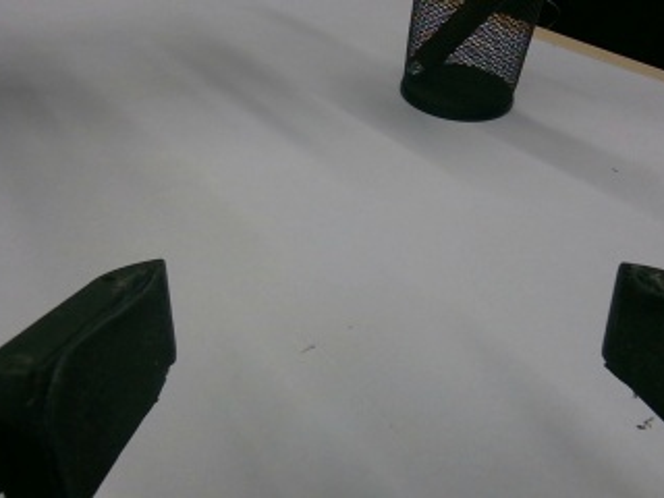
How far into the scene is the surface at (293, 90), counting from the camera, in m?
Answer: 0.330 m or so.
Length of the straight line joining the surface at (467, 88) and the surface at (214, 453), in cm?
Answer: Roughly 25.6 cm in a straight line.
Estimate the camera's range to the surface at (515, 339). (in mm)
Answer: It's roughly 175 mm from the lens.
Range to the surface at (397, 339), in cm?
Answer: That's 17.5 cm.
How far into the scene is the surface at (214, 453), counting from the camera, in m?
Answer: Maybe 0.143 m.
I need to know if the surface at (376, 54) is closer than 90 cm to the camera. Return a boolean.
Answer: true
